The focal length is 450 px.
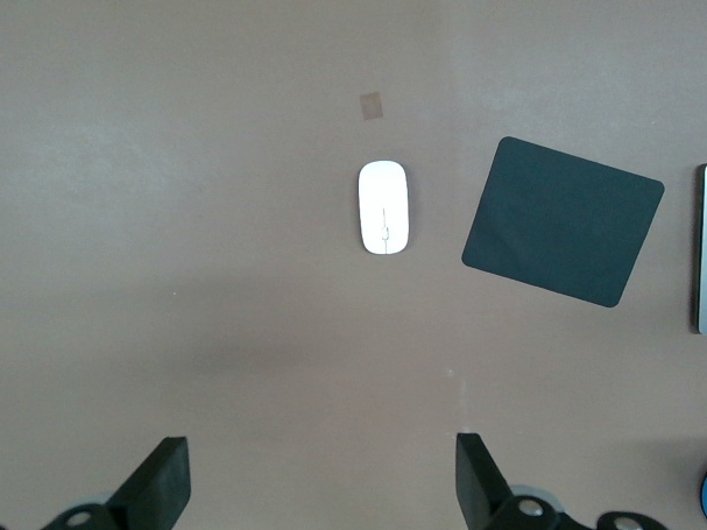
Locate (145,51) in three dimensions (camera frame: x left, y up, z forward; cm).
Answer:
(25.3, 25.8, 54.7)

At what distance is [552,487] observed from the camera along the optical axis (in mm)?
609

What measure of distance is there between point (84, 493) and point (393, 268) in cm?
55.9

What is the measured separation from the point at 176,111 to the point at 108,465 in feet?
1.65

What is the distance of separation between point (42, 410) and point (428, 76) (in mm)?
689

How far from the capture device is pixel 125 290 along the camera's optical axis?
0.60 meters

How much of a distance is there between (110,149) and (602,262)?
24.90 inches

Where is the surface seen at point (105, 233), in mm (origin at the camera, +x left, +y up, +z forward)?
(324, 41, 586)

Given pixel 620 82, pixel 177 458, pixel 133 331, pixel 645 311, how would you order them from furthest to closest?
pixel 133 331 → pixel 645 311 → pixel 620 82 → pixel 177 458

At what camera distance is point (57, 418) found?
2.073 ft

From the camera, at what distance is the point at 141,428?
2.059 ft

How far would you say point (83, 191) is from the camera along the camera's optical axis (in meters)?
0.58

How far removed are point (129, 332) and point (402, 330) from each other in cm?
36.7

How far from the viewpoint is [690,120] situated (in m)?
0.53

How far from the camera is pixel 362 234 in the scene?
0.56m

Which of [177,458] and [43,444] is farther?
[43,444]

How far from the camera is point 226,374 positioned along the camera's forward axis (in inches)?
23.94

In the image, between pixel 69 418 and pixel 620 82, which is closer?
pixel 620 82

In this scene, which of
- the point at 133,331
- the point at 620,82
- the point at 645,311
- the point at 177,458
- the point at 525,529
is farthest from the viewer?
the point at 133,331

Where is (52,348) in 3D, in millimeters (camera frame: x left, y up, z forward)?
(415, -116, 615)

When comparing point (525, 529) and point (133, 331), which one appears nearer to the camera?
point (525, 529)

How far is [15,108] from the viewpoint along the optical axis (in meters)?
0.56

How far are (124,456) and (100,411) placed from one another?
73mm
